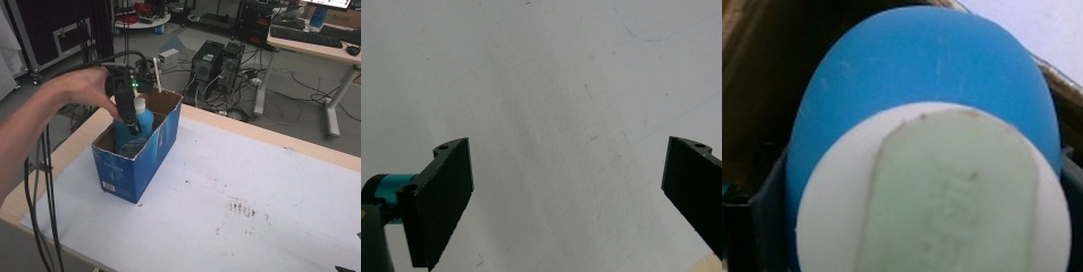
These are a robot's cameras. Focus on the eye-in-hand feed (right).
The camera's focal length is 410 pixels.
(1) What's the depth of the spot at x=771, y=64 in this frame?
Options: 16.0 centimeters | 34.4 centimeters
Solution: 16.0 centimeters
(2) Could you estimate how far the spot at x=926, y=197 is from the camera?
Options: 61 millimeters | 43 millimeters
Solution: 61 millimeters
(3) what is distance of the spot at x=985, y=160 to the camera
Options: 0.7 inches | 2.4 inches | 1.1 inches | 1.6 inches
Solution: 2.4 inches
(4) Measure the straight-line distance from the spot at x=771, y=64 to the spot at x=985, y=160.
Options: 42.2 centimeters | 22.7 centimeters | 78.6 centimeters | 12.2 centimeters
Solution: 12.2 centimeters
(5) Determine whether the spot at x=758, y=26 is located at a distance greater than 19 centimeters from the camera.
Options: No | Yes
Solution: No
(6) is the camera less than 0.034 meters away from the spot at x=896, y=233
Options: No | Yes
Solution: No
